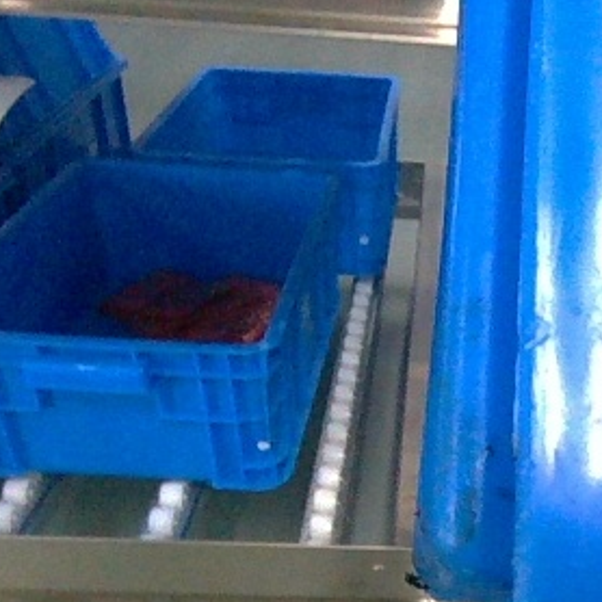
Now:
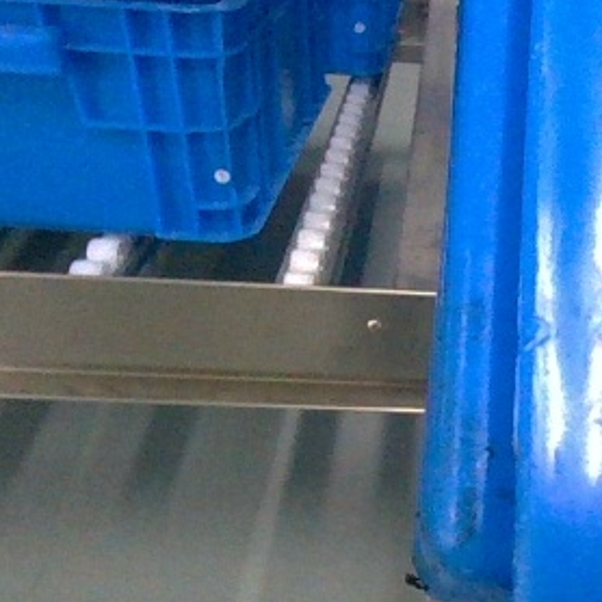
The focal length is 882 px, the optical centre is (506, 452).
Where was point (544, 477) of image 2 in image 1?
moved
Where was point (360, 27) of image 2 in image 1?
[365, 239]
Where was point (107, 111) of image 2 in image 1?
[179, 408]
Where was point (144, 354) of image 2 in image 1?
[205, 584]
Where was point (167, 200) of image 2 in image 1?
[222, 463]
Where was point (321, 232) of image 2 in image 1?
[336, 465]
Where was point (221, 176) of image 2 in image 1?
[263, 445]
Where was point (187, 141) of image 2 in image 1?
[238, 427]
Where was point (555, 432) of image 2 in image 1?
moved
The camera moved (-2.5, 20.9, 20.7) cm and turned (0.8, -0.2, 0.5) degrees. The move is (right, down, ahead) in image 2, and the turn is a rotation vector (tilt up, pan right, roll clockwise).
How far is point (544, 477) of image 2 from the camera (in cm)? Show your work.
In image 1: it moved, so can't triangulate
Depth ≈ 6.8 cm
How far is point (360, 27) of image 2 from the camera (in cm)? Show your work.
In image 1: (365, 239)
Lens distortion: small
Corrected for the turn = (365, 239) rotated by (-0.8, 0.2, -0.5) degrees = (367, 253)
Disparity in y = 253 - 27 = 226 px
Pixels from centre = 253 - 452 = -199 px
Depth = (focal length * move down - pixels from centre * move ahead) / disparity = (882 * 20.9 - (-199) * 20.7) / 226 = (18433.8 - (-4119.3)) / 226 = 22553.1 / 226 = 99.8 cm
